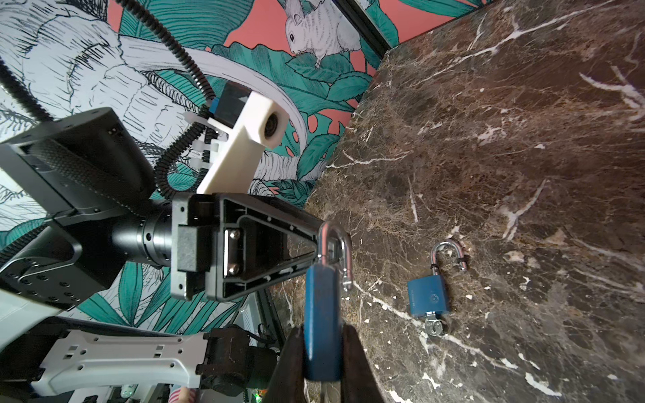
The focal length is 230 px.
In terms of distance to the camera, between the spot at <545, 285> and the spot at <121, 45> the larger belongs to the spot at <121, 45>.
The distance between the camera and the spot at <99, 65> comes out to 45.4 cm.
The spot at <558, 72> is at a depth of 27.0 cm.
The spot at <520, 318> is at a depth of 20.9 cm.
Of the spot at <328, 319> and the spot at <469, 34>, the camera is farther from the spot at <469, 34>.
